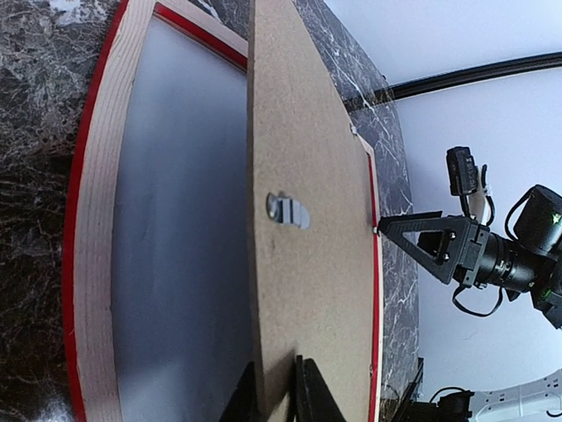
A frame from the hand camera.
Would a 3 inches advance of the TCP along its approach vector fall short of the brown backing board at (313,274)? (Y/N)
N.
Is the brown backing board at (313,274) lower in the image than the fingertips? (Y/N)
N.
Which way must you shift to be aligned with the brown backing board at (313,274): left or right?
Right.
